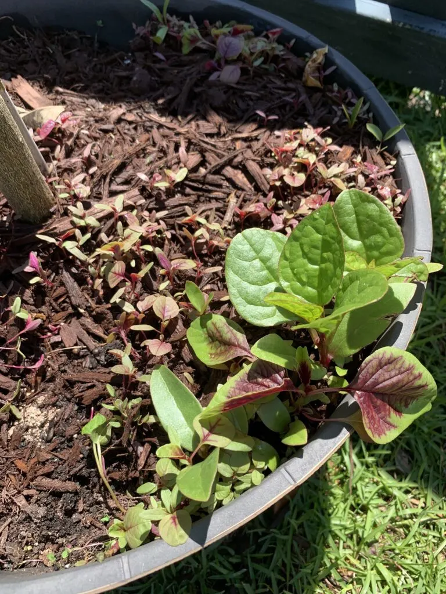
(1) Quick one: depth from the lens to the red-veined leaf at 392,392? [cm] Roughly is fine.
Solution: Its depth is about 45 cm.
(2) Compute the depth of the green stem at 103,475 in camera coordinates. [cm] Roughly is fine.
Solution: Close to 48 cm.
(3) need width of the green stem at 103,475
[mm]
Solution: About 3 mm, judging by the image.
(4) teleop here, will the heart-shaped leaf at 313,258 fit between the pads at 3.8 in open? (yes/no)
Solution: Yes
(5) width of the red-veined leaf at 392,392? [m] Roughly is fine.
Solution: My estimate is 0.05 m.
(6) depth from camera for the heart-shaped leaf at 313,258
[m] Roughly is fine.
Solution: It's roughly 0.47 m from the lens.
